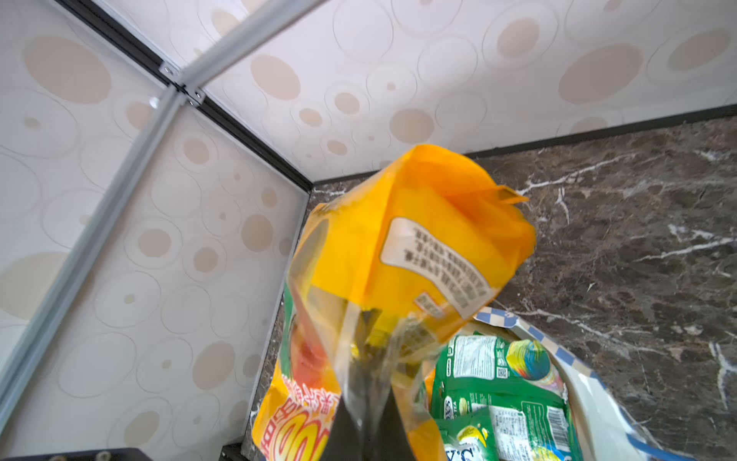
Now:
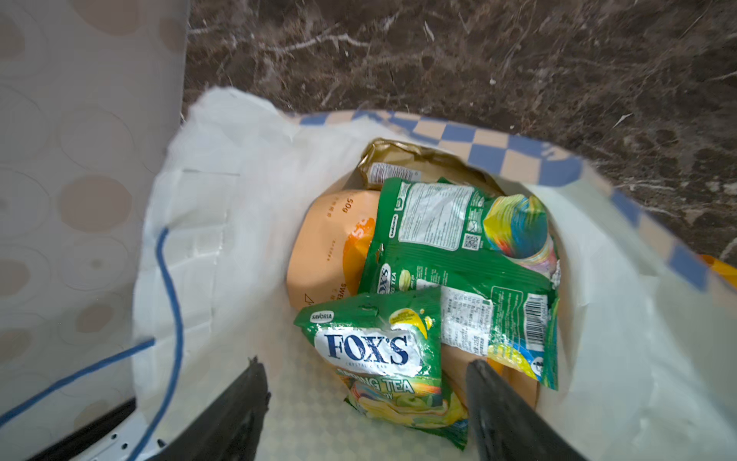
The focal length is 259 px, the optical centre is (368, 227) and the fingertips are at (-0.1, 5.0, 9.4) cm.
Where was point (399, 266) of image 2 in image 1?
[457, 395]
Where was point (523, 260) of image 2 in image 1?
[536, 381]
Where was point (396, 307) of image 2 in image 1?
[460, 427]
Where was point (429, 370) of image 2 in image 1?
out of view
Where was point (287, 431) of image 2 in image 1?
out of view
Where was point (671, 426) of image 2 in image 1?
out of view
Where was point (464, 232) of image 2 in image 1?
[496, 366]
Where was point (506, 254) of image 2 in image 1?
[524, 378]
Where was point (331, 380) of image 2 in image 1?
out of view
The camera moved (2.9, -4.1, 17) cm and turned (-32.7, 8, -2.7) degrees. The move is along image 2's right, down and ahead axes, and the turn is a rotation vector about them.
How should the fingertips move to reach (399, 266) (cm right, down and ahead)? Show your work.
Same point in image 1: (457, 395)
Lens distortion: small, but non-square pixels can throw off triangulation
Depth ≈ 22.9 cm
Right of the camera ≈ 2.8 cm
Down from the camera ≈ 3.2 cm
Offset = (right, down, depth) - fingertips = (2.8, 3.2, 22.9) - (-0.1, 5.0, 9.4) = (2.9, -1.8, 13.5) cm
Between the fingers? no
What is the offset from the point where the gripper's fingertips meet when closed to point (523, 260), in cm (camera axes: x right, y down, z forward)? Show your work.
Same point in image 1: (536, 381)
Lens distortion: small, but non-square pixels can throw off triangulation
Depth ≈ 18.5 cm
Right of the camera ≈ 11.1 cm
Down from the camera ≈ 2.2 cm
Offset = (right, down, depth) - fingertips = (11.1, 2.2, 18.5) - (-0.1, 5.0, 9.4) = (11.2, -2.8, 9.1) cm
Between the fingers? no
